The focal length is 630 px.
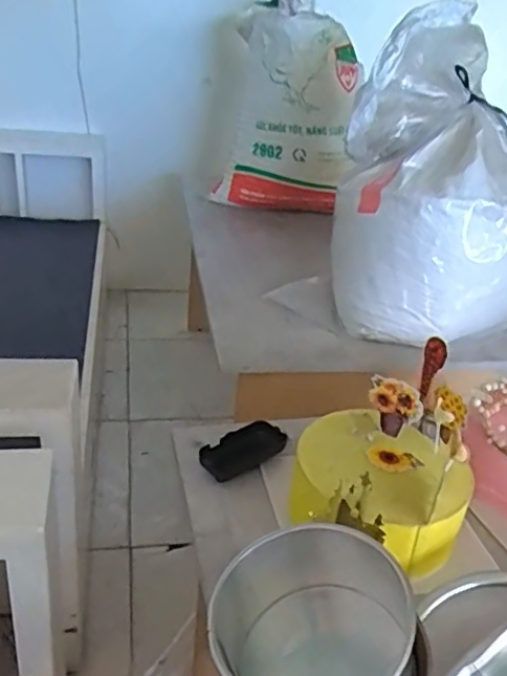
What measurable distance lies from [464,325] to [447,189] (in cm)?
23.3

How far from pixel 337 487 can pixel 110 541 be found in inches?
30.99

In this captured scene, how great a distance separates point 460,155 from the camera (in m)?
0.994

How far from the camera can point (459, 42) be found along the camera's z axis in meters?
1.108

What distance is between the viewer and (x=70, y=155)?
5.918ft

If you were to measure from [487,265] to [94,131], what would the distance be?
155.4 cm

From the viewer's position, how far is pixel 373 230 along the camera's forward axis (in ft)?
3.356

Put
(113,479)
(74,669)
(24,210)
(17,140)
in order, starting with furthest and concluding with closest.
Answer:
(24,210), (17,140), (113,479), (74,669)

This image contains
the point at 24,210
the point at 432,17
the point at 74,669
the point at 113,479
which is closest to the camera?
the point at 74,669

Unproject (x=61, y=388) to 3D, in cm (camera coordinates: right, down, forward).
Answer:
(-23.2, 6.1, 75.4)

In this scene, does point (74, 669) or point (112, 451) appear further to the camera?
point (112, 451)

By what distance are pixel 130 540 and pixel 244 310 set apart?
52.3 centimetres

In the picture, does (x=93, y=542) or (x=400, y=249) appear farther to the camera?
(x=93, y=542)

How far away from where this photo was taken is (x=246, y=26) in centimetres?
158.4

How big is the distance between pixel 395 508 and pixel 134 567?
2.496 feet

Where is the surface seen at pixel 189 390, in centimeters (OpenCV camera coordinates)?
(-22.0, 17.9, 214.3)

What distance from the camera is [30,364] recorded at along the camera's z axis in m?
0.815

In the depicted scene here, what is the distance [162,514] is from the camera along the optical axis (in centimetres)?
129.3

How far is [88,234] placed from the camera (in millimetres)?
1989

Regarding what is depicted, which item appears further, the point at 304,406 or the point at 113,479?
the point at 113,479

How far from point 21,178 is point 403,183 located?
1.312m

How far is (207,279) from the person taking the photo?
4.050 ft

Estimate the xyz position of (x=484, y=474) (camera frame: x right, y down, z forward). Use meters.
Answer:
(0.254, 0.150, 0.692)
